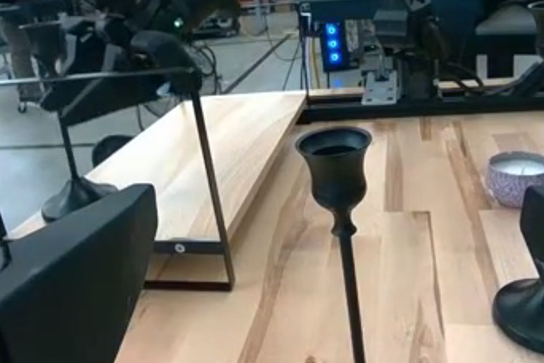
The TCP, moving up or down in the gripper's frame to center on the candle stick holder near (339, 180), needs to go 5.5 cm down.
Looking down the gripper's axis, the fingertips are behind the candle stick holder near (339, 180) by 12.0 cm.
